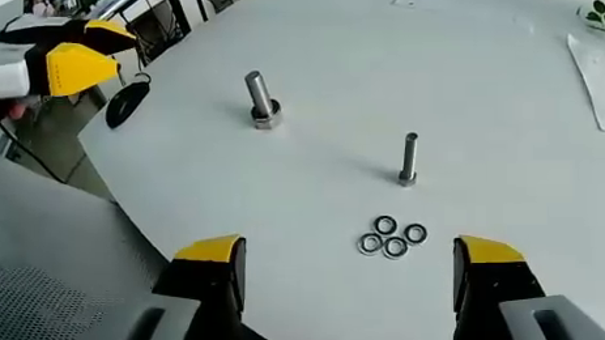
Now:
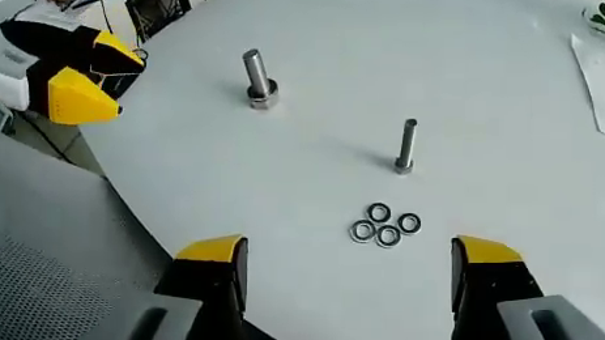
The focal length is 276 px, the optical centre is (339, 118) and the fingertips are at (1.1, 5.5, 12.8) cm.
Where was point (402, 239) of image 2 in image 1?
[409, 250]
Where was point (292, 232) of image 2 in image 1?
[299, 247]
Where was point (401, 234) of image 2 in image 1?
[408, 245]
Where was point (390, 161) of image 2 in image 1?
[393, 174]
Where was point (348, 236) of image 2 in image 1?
[355, 248]
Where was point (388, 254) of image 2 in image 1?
[395, 265]
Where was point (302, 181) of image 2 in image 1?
[308, 197]
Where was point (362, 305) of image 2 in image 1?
[371, 315]
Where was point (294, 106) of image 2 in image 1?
[297, 125]
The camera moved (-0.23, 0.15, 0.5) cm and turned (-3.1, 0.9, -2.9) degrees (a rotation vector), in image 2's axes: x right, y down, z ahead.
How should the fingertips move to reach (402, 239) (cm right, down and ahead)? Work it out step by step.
In image 1: (409, 250)
Lens distortion: too large to triangulate
Estimated depth ≈ 19.6 cm
Right of the camera ≈ 4.9 cm
Down from the camera ≈ 9.4 cm
From the fingertips = (right, down, depth) - fingertips = (4.9, 9.4, 19.6) - (1.1, 5.5, 12.8) = (3.8, 3.9, 6.8) cm
If I closed now, would that point be between the fingertips? no
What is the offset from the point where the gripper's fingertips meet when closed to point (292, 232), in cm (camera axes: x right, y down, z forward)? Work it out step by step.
In image 1: (299, 247)
Lens distortion: small
Corrected for the turn = (299, 247) rotated by (3.1, -0.9, 2.9) degrees = (290, 227)
Parallax in y = 227 - 232 = -5 px, too small to triangulate
Estimated depth ≈ 20.7 cm
Right of the camera ≈ -3.8 cm
Down from the camera ≈ 9.1 cm
From the fingertips = (right, down, depth) - fingertips = (-3.8, 9.1, 20.7) - (1.1, 5.5, 12.8) = (-4.9, 3.6, 7.9) cm
If I closed now, would that point be between the fingertips? no
